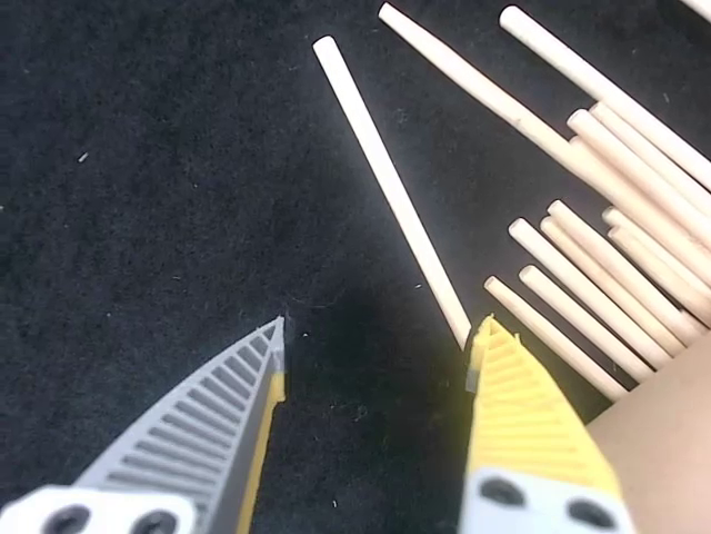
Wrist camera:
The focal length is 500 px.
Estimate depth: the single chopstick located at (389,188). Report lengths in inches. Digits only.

5.7

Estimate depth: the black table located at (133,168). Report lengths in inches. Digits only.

5.5

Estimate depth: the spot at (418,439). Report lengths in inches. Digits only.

5.9

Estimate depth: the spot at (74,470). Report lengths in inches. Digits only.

5.7

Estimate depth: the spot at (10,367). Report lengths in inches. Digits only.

5.6

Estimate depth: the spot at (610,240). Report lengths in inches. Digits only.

5.9

